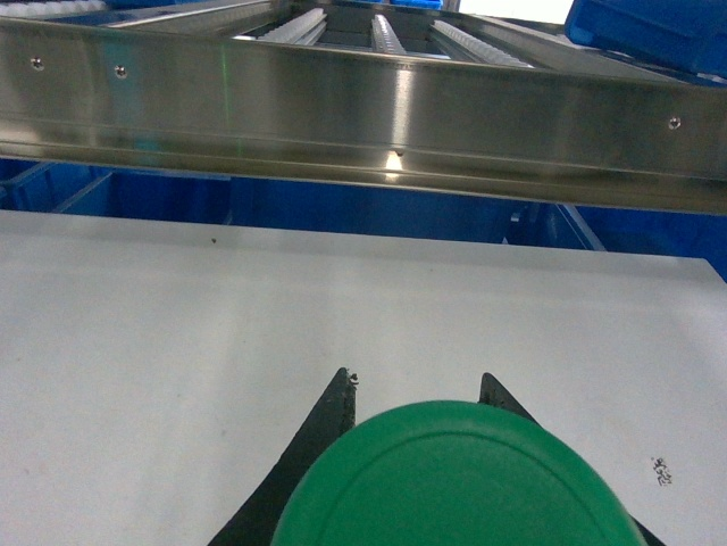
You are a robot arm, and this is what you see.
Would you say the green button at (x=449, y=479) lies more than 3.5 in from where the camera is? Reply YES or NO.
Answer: NO
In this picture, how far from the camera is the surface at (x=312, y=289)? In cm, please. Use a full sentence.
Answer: The surface at (x=312, y=289) is at a depth of 39.1 cm.
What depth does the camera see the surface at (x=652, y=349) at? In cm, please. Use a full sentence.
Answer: In this image, the depth of the surface at (x=652, y=349) is roughly 37.8 cm.
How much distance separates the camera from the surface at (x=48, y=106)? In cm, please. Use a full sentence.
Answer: Relative to the camera, the surface at (x=48, y=106) sits at a depth of 33.4 cm.
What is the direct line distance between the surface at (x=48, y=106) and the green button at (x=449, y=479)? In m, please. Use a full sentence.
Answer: From the surface at (x=48, y=106) to the green button at (x=449, y=479) it is 0.398 m.
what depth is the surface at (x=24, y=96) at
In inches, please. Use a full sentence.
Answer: The surface at (x=24, y=96) sits 13.0 in from the camera.
